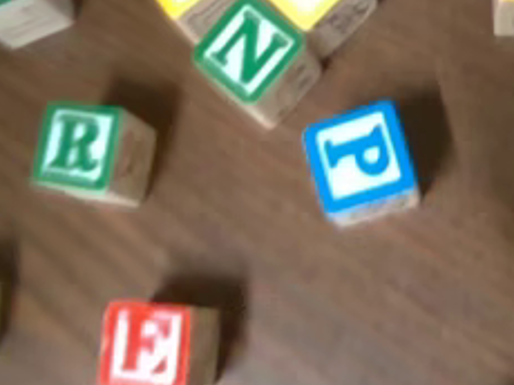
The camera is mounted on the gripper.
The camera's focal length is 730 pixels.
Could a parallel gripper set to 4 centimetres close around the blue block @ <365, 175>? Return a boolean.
True
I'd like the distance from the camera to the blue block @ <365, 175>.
~226 millimetres.
